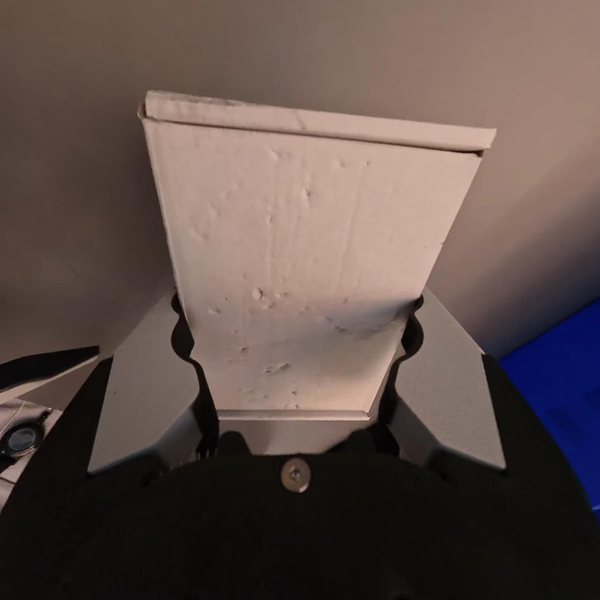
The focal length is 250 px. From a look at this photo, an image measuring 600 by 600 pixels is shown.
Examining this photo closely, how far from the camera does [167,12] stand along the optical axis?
96 millimetres

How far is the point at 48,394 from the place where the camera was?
216mm

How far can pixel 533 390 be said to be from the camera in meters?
0.189

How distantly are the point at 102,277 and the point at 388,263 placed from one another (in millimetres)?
168

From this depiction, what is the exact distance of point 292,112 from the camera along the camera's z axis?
2.82 inches

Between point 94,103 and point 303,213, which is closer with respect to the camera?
point 303,213

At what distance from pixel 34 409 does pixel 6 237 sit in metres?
0.237

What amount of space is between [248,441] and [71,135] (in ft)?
0.945

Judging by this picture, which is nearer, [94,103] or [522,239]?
[94,103]

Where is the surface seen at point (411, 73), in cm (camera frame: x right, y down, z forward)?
(4.9, -9.9, 11.0)

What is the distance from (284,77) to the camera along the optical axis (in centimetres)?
10.8

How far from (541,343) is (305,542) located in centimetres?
24.9

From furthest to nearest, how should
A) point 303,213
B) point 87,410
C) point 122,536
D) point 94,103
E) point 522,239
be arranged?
point 522,239 > point 94,103 > point 303,213 > point 87,410 > point 122,536

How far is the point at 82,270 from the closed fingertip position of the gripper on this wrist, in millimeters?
131

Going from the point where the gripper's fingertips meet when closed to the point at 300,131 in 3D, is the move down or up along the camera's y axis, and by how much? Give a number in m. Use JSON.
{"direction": "up", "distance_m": 0.036}

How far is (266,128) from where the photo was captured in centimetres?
7.3

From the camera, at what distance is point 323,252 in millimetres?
96

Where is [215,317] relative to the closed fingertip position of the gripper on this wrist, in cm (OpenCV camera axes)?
(-3.6, 2.1, -4.2)

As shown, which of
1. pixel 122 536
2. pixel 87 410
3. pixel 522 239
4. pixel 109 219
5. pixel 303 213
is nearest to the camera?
pixel 122 536

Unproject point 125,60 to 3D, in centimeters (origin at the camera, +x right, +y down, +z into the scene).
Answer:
(-7.1, -9.7, 10.2)

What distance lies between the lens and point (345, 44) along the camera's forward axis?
0.339 ft

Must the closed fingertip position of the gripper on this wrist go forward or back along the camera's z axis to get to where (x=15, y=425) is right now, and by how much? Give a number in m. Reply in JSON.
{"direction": "forward", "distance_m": 0.109}

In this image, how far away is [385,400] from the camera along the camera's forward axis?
76 mm

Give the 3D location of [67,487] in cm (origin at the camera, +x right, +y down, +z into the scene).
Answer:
(-4.8, 3.9, 5.2)

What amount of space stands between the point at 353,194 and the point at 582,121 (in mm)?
136

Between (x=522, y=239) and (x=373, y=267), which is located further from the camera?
(x=522, y=239)

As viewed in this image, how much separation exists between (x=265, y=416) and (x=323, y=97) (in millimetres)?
170
